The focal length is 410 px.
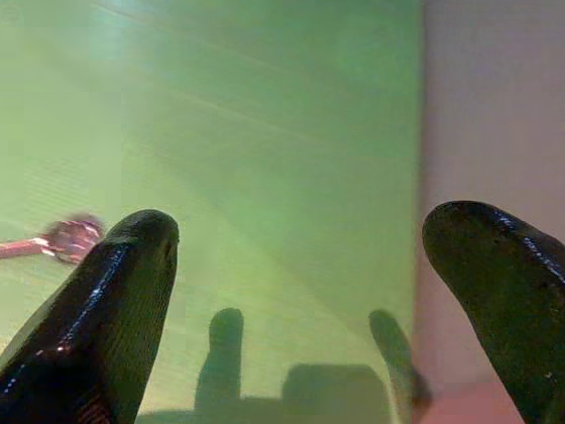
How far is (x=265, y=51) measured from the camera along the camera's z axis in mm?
284

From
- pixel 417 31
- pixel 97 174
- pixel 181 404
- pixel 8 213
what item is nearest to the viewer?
pixel 181 404

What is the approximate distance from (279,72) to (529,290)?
235 millimetres

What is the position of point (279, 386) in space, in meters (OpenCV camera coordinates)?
(-0.001, 0.069, 0.163)

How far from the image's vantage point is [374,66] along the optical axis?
1.018ft

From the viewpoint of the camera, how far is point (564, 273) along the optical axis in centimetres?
6.7

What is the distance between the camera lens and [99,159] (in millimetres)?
198

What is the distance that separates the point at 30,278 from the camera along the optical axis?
0.523 ft

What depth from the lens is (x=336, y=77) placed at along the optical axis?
289 millimetres

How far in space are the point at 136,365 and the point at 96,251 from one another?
0.072 ft

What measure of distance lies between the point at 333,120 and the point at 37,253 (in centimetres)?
18.0

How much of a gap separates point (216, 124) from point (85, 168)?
74 mm

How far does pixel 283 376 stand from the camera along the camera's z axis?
16.6 cm

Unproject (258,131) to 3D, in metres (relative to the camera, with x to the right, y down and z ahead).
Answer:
(-0.014, -0.047, 0.238)

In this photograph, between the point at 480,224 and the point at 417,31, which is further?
the point at 417,31

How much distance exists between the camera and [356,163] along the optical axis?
0.805ft

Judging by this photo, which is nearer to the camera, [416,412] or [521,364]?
[521,364]

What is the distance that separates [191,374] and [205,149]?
114 millimetres

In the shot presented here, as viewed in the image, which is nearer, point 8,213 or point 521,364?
point 521,364

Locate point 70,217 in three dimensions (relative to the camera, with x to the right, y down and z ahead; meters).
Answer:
(-0.093, 0.002, 0.177)

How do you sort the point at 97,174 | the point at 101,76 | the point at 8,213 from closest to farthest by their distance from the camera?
the point at 8,213
the point at 97,174
the point at 101,76

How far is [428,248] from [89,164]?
162 millimetres

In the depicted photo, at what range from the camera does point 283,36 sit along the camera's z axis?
0.983ft
